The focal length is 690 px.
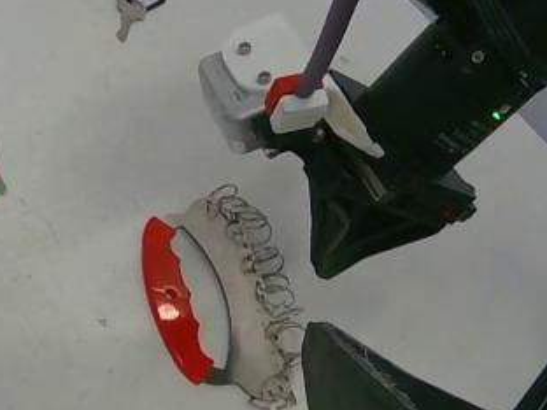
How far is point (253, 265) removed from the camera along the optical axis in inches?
19.09

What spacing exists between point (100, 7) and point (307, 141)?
309 mm

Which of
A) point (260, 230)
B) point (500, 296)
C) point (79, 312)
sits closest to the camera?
point (79, 312)

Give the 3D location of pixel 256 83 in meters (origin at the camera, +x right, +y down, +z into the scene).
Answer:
(-0.008, -0.049, 0.285)

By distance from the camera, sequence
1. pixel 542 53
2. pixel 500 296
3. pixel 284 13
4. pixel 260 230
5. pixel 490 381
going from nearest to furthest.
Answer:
pixel 542 53
pixel 260 230
pixel 490 381
pixel 500 296
pixel 284 13

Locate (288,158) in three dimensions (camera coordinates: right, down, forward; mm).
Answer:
(10, -37, 572)

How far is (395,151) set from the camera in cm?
32.9

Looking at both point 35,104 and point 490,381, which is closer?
point 35,104

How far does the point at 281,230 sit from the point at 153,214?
0.10m

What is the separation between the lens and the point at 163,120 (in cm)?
52.4

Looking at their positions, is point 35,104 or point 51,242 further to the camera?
point 35,104

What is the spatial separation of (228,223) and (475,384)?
0.22m

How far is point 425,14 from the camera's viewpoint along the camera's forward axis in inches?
33.19

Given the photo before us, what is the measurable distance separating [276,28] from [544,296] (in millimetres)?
443

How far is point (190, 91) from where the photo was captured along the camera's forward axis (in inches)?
21.87

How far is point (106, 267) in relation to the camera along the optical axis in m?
0.42

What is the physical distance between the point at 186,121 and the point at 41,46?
0.12 m

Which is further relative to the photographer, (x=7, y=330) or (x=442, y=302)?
(x=442, y=302)

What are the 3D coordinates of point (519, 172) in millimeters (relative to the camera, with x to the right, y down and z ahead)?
(241, -31, 740)

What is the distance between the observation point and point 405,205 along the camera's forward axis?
0.35 m

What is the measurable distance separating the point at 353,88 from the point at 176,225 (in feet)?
0.57

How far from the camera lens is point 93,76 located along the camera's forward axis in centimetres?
51.1

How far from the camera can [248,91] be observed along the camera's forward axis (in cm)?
28.5
